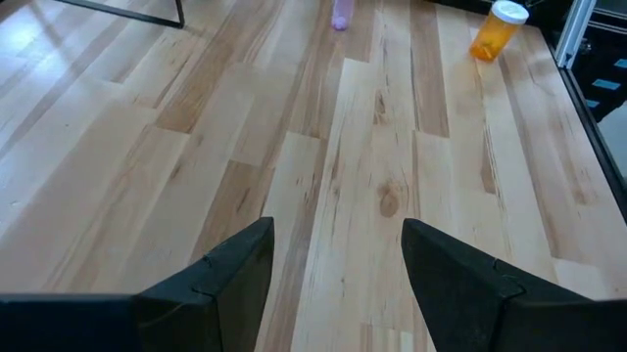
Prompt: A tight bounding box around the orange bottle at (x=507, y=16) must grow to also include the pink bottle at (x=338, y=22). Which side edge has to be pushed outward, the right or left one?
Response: Left.

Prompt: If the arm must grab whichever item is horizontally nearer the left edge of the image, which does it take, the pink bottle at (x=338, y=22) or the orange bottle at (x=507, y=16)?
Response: The pink bottle.

